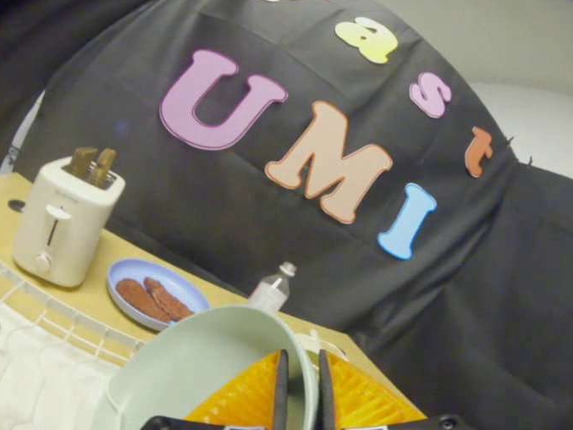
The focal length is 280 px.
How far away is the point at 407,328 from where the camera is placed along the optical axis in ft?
3.57

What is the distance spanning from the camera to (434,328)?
1024 millimetres

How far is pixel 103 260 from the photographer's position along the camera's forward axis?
1.612 feet

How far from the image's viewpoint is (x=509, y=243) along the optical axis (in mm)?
1067

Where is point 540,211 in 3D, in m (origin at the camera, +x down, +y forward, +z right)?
(-0.081, 1.039, 1.374)

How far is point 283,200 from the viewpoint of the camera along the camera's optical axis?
0.87m

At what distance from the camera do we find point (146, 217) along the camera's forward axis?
2.477 ft

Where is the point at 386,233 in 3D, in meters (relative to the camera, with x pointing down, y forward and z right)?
(0.073, 0.996, 0.375)

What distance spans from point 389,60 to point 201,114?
0.81 metres

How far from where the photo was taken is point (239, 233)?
839 mm

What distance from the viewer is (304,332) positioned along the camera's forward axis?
27.76 inches

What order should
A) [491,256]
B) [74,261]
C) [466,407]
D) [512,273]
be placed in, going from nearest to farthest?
[74,261]
[466,407]
[512,273]
[491,256]

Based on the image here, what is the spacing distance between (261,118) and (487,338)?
132.0cm

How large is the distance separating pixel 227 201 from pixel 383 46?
99.3 cm

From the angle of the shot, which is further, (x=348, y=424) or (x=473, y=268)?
(x=473, y=268)

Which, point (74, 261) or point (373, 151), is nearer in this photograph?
point (74, 261)

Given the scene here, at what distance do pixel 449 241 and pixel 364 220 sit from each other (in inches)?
18.40

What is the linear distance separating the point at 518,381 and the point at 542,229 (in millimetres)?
880

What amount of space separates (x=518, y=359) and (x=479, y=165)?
1103 mm

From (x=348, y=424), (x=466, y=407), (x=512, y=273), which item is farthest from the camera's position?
(x=512, y=273)

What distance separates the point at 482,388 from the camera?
2.251 ft

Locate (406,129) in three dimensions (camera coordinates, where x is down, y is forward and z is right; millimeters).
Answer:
(-409, 993, 470)

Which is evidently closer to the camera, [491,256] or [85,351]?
[85,351]
